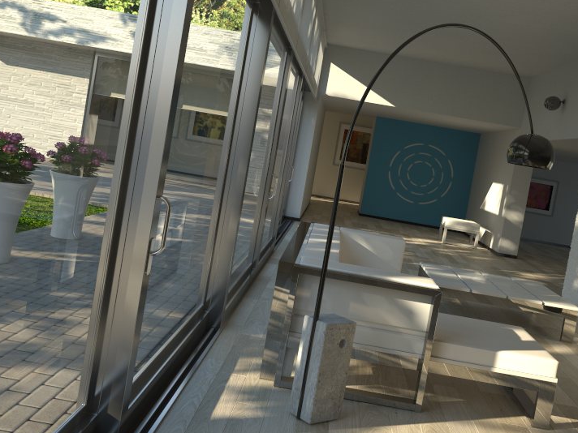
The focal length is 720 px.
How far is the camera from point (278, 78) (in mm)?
5951

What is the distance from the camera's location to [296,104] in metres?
8.27

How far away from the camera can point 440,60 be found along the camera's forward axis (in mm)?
11651

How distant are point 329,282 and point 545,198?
45.5ft

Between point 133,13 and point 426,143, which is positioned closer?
point 133,13

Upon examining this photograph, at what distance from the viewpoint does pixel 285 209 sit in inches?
485

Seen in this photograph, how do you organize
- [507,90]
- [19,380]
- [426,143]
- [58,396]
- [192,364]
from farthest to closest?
[426,143], [507,90], [192,364], [58,396], [19,380]

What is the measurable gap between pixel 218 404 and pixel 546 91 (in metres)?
8.87

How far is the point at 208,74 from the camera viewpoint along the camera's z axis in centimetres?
351

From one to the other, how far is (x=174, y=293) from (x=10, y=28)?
2166mm

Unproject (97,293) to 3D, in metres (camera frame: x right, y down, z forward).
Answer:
(-0.70, 0.28, 2.68)

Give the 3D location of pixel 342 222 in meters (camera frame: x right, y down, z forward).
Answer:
(0.99, 0.11, 13.42)

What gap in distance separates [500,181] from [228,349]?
31.4 feet

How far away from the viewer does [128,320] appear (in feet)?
9.17

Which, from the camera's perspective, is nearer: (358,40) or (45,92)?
(45,92)

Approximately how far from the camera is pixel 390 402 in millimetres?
3749

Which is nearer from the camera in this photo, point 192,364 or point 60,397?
point 60,397

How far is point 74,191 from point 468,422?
244cm

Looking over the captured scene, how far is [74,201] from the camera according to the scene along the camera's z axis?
2.27 metres

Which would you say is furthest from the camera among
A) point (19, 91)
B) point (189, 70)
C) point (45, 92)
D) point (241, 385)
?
point (241, 385)

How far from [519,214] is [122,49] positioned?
10.6m

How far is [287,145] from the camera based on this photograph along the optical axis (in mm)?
8279

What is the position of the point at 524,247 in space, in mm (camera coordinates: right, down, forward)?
(4794, 638, 14553)
